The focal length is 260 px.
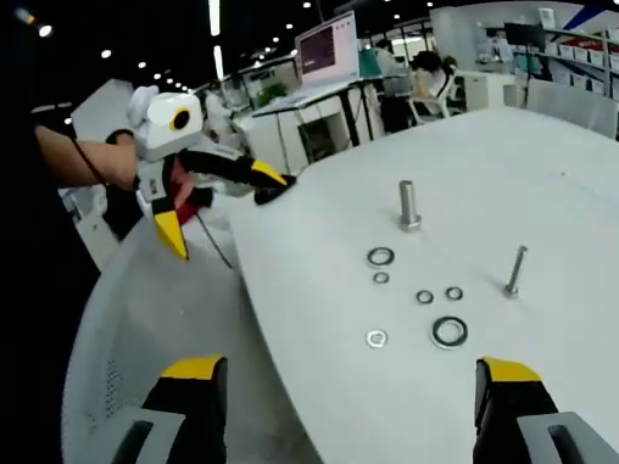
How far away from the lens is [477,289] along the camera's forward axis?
0.695 feet

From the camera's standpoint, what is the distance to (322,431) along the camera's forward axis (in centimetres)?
15.4

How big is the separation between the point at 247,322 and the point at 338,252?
0.13 metres

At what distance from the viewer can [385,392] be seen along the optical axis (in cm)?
16.7

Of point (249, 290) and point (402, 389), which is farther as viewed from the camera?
point (249, 290)

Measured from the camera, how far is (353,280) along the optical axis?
0.26m

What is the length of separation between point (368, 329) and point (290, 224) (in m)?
0.20

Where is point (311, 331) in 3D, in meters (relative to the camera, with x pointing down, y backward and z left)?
(0.093, -0.229, 0.000)

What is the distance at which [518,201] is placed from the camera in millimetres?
290

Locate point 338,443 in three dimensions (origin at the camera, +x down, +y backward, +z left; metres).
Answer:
(0.157, -0.144, -0.016)

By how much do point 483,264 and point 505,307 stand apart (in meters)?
0.06

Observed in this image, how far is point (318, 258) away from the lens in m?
0.30

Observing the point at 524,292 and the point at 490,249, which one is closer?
the point at 524,292

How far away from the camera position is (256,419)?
176 mm

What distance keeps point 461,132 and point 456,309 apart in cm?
51.2

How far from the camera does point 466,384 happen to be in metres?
0.15

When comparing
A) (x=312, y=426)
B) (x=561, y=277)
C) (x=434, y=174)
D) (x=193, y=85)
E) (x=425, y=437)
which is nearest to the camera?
(x=425, y=437)

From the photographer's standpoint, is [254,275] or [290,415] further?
[254,275]

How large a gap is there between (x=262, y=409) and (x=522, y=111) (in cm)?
113.6

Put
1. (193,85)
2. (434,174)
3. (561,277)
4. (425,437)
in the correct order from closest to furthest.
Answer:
(425,437)
(561,277)
(434,174)
(193,85)

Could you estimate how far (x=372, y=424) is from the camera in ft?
0.49

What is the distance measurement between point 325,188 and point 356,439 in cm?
36.3

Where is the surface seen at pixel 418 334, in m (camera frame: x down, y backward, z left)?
(0.089, -0.197, -0.093)
